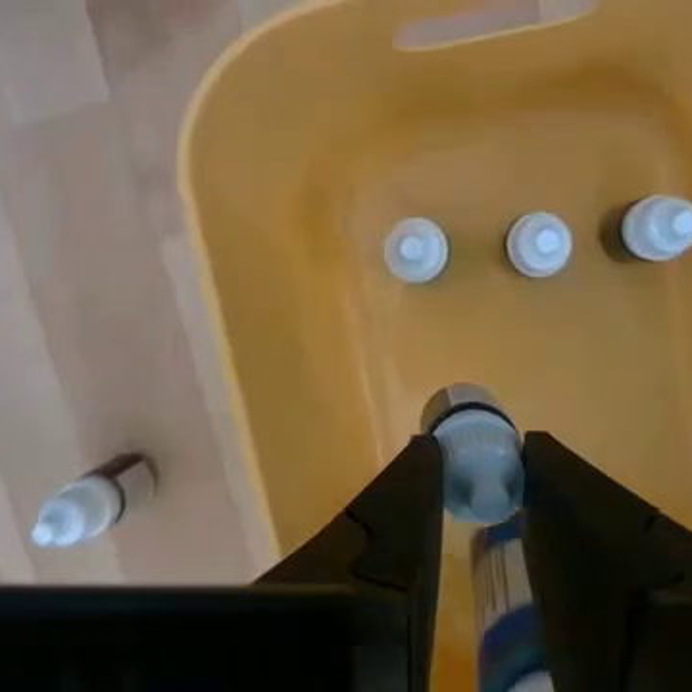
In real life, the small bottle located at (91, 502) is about 43mm long.
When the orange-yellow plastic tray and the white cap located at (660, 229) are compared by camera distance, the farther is the orange-yellow plastic tray.
